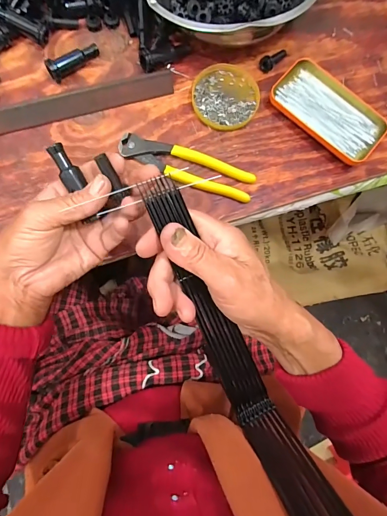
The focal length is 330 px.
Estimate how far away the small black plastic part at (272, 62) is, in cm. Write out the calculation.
Edges: (260, 70), (283, 49)
True span across the view ≈ 4.0 cm
Span in the image = sqrt((283 - 260)^2 + (70 - 49)^2) = 31 px
Distance from the camera = focal length * true span / span in the image = 330 * 4.0 / 31 = 42.6 cm
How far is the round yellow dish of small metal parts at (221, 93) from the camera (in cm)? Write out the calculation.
Edges: (191, 97), (260, 97)
True span across the view ≈ 8.6 cm
Span in the image = 260 - 191 = 69 px
Distance from the camera = focal length * true span / span in the image = 330 * 8.6 / 69 = 41.1 cm
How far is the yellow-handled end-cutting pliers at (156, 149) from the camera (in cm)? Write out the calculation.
Edges: (121, 139), (253, 184)
True span across the view ≈ 16.6 cm
Span in the image = sqrt((253 - 121)^2 + (184 - 139)^2) = 139 px
Distance from the camera = focal length * true span / span in the image = 330 * 16.6 / 139 = 39.4 cm
